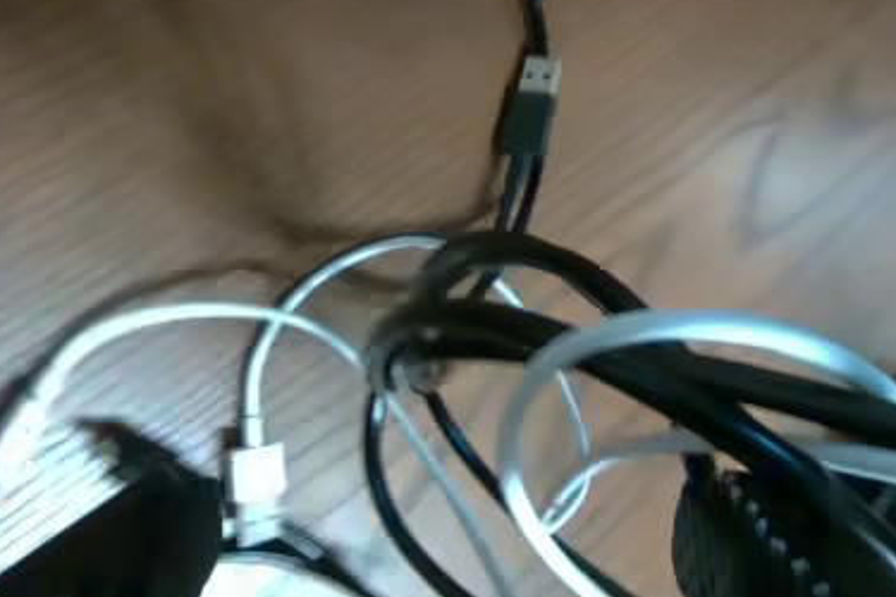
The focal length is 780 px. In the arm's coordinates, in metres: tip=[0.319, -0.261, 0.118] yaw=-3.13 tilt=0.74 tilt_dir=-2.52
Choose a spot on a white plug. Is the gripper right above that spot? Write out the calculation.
White plug: at (17, 438)
Going straight down, the gripper lands at: (146, 347)
Gap right in the image ≈ -0.029 m
Gap up in the image ≈ -0.019 m
Image right, in the arm's axes = (cos(yaw), sin(yaw)) = (cos(-3.13), sin(-3.13)) = (-1.000, -0.012)
Image up, in the arm's axes = (-sin(yaw), cos(yaw)) = (0.012, -1.000)
Move = gap right · image right + gap up · image up = -0.029 · (-1.000, -0.012) + (-0.019) · (0.012, -1.000) = (0.029, 0.019) m
Goal = tip + move = (0.319, -0.261) + (0.029, 0.019) = (0.348, -0.242) m
Length of the move = √(0.029² + 0.019²) = 0.035 m
Lined up (within 0.02 m)? 0.035 ≥ 0.02, so no
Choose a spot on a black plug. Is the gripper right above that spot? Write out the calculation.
Black plug: at (524, 113)
Going straight down, the gripper lands at: (146, 347)
Gap right in the image ≈ 0.121 m
Gap up in the image ≈ 0.067 m
Image right, in the arm's axes = (cos(yaw), sin(yaw)) = (cos(-3.13), sin(-3.13)) = (-1.000, -0.012)
Image up, in the arm's axes = (-sin(yaw), cos(yaw)) = (0.012, -1.000)
Move = gap right · image right + gap up · image up = 0.121 · (-1.000, -0.012) + 0.067 · (0.012, -1.000) = (-0.120, -0.068) m
Goal = tip + move = (0.319, -0.261) + (-0.120, -0.068) = (0.199, -0.329) m
Length of the move = √((-0.120)² + (-0.068)²) = 0.138 m
Lined up (within 0.02 m)? 0.138 ≥ 0.02, so no
